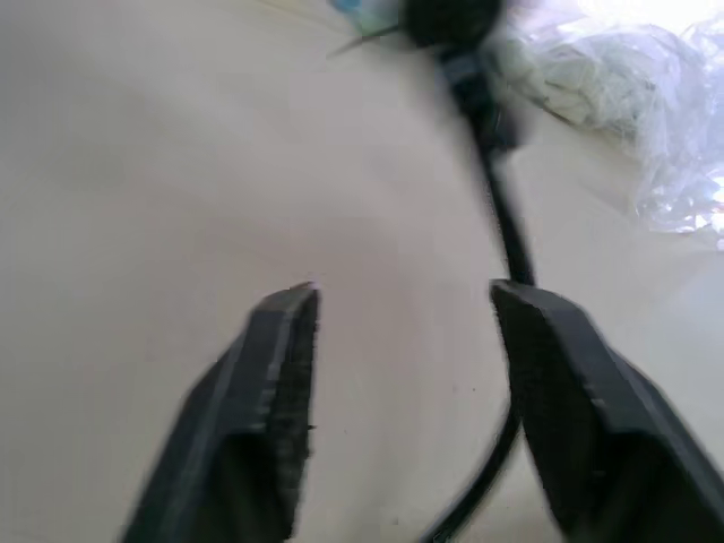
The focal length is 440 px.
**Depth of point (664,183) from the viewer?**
15.0 inches

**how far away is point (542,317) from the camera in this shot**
2.9 inches

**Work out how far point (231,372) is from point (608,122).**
17.5 inches

